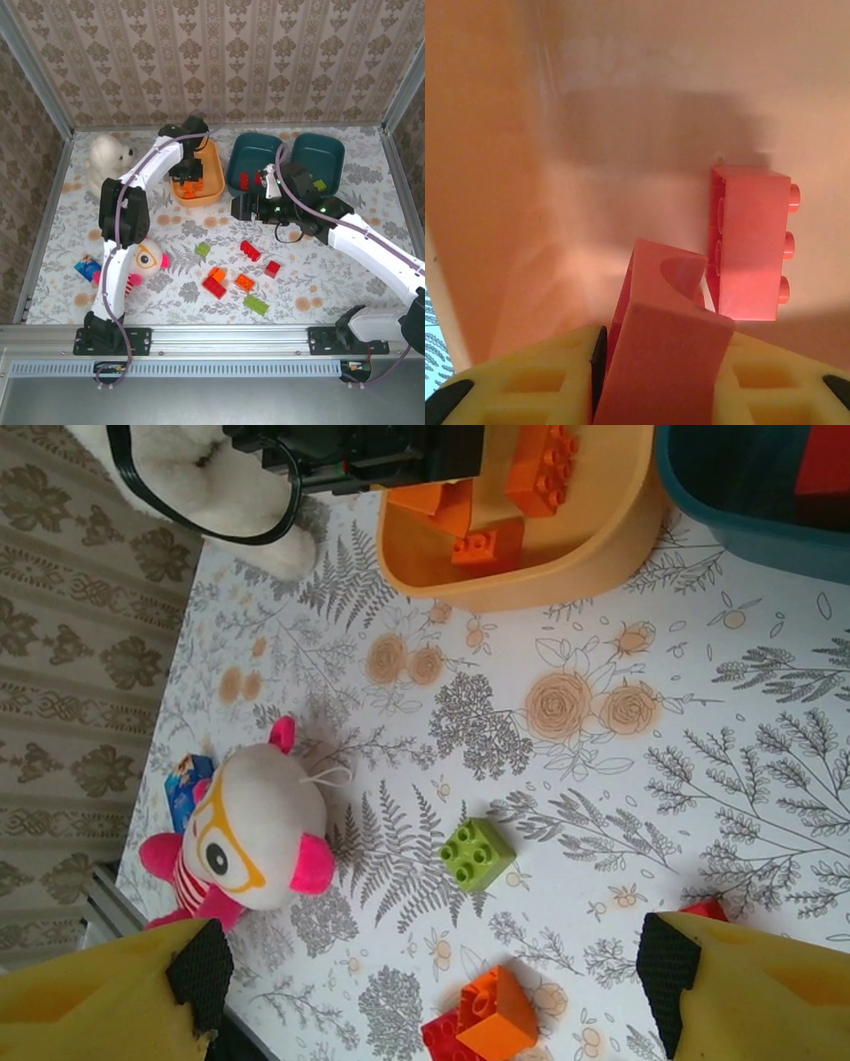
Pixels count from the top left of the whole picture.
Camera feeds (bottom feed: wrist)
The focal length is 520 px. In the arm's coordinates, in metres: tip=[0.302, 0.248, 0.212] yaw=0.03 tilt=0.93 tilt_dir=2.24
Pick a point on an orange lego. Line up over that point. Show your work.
Orange lego: at (492, 1029)
Going straight down, the gripper lands at: (691, 897)
Error right in the picture ~ -0.097 m
Error up in the picture ~ -0.065 m
Picture right, in the arm's axes = (cos(yaw), sin(yaw)) = (cos(0.03), sin(0.03)) = (1.000, 0.030)
Picture up, in the arm's axes = (-sin(yaw), cos(yaw)) = (-0.030, 1.000)
Move = error right * picture right + error up * picture up = -0.097 * (1.000, 0.030) + (-0.065) * (-0.030, 1.000) = (-0.095, -0.068) m
New position = tip + move = (0.302, 0.248) + (-0.095, -0.068) = (0.207, 0.180) m
Distance to move = sqrt((-0.095)**2 + (-0.068)**2) = 0.117 m
Lined up before the move (within 0.02 m)? 0.117 >= 0.02, so no
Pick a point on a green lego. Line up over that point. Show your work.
Green lego: at (475, 853)
Going straight down, the gripper lands at: (691, 897)
Error right in the picture ~ -0.105 m
Error up in the picture ~ 0.024 m
Picture right, in the arm's axes = (cos(yaw), sin(yaw)) = (cos(0.03), sin(0.03)) = (1.000, 0.030)
Picture up, in the arm's axes = (-sin(yaw), cos(yaw)) = (-0.030, 1.000)
Move = error right * picture right + error up * picture up = -0.105 * (1.000, 0.030) + 0.024 * (-0.030, 1.000) = (-0.106, 0.021) m
New position = tip + move = (0.302, 0.248) + (-0.106, 0.021) = (0.196, 0.269) m
Distance to move = sqrt((-0.106)**2 + 0.021**2) = 0.108 m
Lined up before the move (within 0.02 m)? 0.108 >= 0.02, so no
